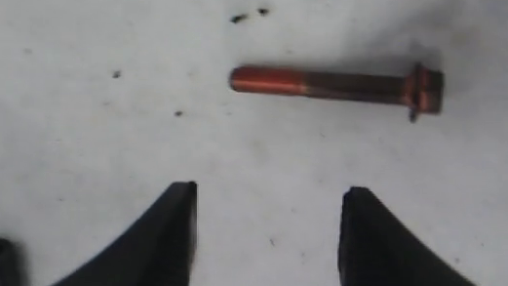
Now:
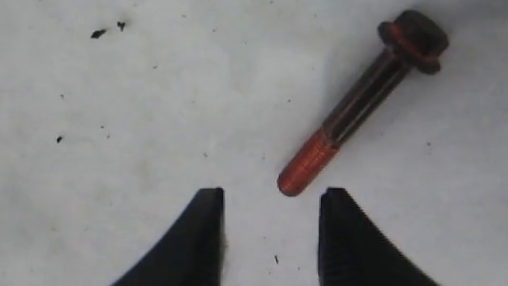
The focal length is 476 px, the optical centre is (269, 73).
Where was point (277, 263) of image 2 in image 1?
hidden
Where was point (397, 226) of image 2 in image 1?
[507, 195]
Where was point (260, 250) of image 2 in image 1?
hidden
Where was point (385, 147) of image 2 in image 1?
[501, 110]
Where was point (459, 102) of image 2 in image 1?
out of view
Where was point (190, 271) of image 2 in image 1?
on the gripper
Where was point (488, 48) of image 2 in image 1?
out of view
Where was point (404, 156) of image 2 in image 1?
out of view
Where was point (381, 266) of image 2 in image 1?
on the gripper
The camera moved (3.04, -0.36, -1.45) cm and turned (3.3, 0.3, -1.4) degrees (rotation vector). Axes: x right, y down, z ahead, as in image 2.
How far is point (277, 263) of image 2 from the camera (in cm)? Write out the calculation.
Match in image 1: hidden, so can't triangulate
Depth ≈ 18.6 cm
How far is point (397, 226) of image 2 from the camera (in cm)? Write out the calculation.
Match in image 1: (507, 195)
Lens distortion: small
Corrected for the turn = (507, 195) rotated by (-3.3, -0.3, 1.4) degrees = (504, 230)
Disparity in x = 504 - 397 = 107 px
Pixels from centre = 504 - 269 = 235 px
Depth = (focal length × move right - pixels from centre × move ahead) / disparity = (476 × 3.04 - 235 × (-1.45)) / 107 = (1447.04 - (-340.75)) / 107 = 1787.79 / 107 = 16.7 cm
